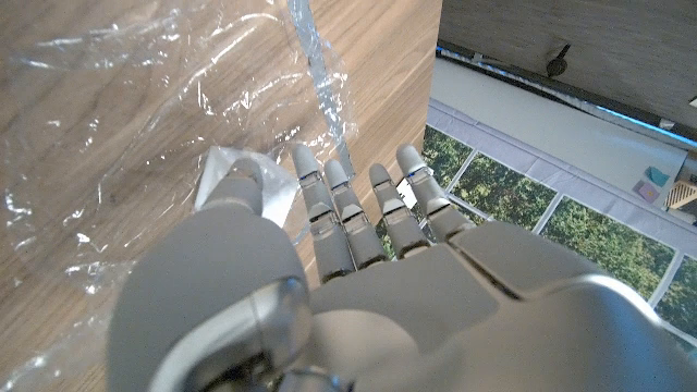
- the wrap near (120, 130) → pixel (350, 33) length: 23.0 cm
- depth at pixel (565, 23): 115.9 cm
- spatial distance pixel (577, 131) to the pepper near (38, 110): No pepper in view
